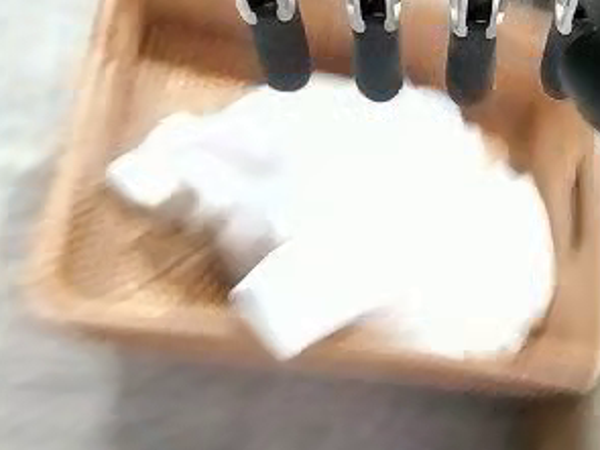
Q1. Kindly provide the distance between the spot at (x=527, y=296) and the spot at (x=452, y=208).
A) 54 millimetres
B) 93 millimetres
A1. B

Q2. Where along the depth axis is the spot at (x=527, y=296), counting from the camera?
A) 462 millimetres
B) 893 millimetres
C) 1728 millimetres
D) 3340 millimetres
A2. A

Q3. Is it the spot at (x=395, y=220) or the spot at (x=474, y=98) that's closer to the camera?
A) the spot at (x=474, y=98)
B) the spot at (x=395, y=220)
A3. A

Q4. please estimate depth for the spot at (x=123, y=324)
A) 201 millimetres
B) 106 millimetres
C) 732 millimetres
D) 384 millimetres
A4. D

